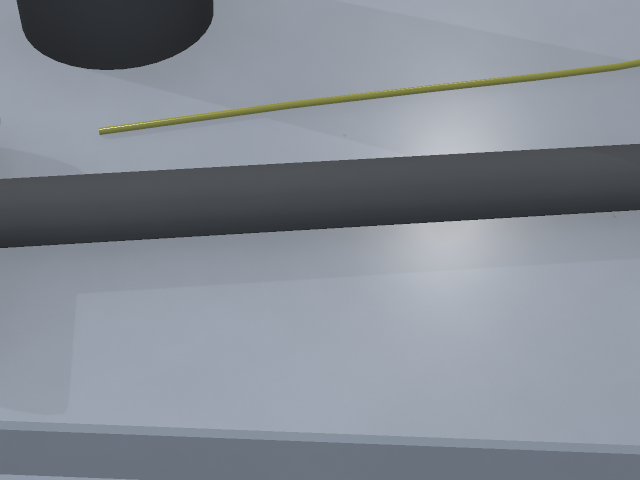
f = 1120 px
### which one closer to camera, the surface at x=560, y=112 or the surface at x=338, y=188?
the surface at x=338, y=188

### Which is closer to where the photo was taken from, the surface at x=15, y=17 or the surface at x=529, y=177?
the surface at x=529, y=177

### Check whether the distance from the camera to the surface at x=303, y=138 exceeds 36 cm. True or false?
true

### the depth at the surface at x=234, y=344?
38.0 cm

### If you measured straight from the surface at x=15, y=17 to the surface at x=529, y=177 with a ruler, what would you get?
25.4 cm

